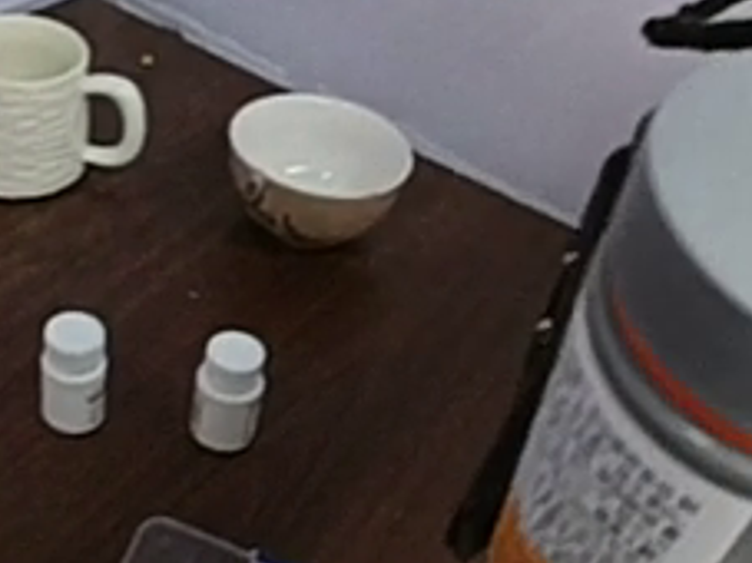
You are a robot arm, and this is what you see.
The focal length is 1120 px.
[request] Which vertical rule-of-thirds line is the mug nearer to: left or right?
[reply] left
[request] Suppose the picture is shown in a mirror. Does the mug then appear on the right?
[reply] yes
